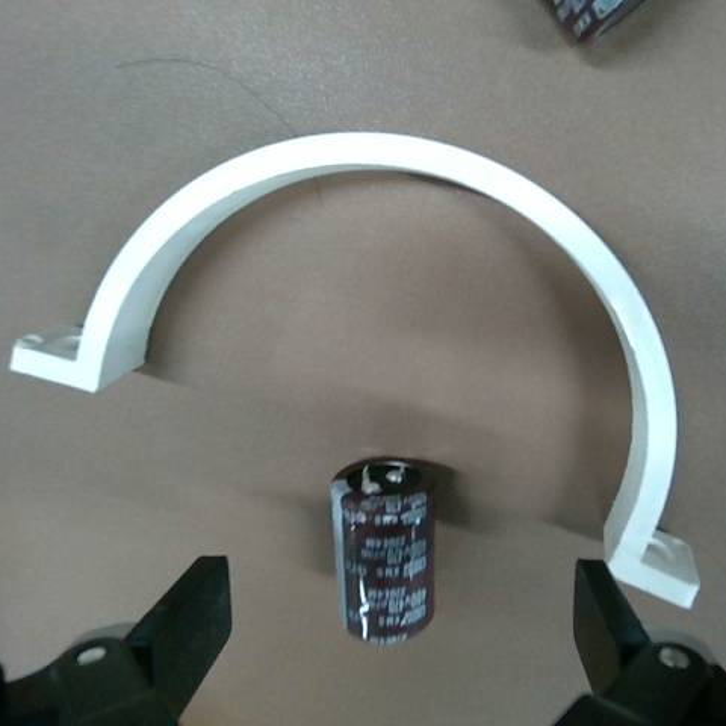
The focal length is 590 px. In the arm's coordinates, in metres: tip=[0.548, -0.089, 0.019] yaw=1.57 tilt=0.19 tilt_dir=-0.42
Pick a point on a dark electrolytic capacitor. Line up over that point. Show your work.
Dark electrolytic capacitor: pixel (386, 552)
Spot straight below the gripper: (402, 591)
Gap right in the picture ≈ -0.004 m
Gap up in the picture ≈ 0.013 m
Picture right, in the arm's axes = (cos(yaw), sin(yaw)) = (cos(1.57), sin(1.57)) = (0.001, 1.000)
Picture up, in the arm's axes = (-sin(yaw), cos(yaw)) = (-1.000, 0.001)
Move = gap right * picture right + gap up * picture up = -0.004 * (0.001, 1.000) + 0.013 * (-1.000, 0.001) = (-0.013, -0.004) m
New position = tip + move = (0.548, -0.089) + (-0.013, -0.004) = (0.535, -0.093) m
Length of the move = sqrt((-0.013)^2 + (-0.004)^2) = 0.014 m
Lined up before the move (within 0.02 m)? 0.014 < 0.02, so yes
